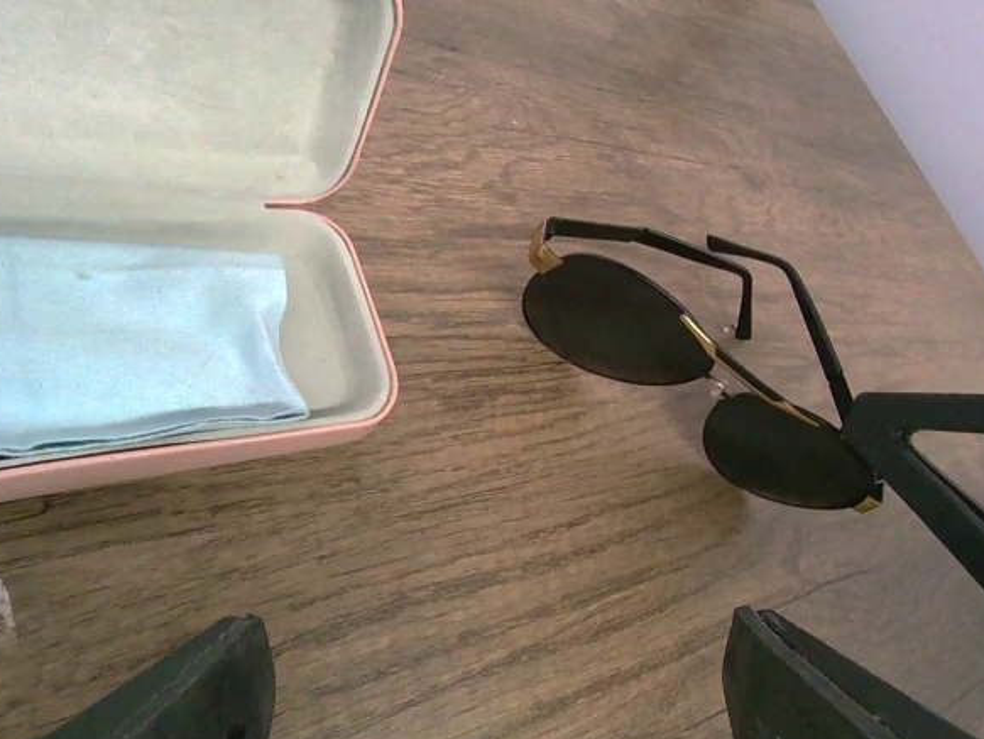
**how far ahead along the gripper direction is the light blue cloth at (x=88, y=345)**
71 millimetres

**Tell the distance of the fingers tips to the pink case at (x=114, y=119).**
152 millimetres

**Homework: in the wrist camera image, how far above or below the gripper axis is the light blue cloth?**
up 22 millimetres

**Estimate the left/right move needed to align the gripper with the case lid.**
left 69 millimetres

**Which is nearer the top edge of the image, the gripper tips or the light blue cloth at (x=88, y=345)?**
the light blue cloth at (x=88, y=345)

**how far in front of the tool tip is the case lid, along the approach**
109 millimetres

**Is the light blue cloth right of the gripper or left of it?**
left

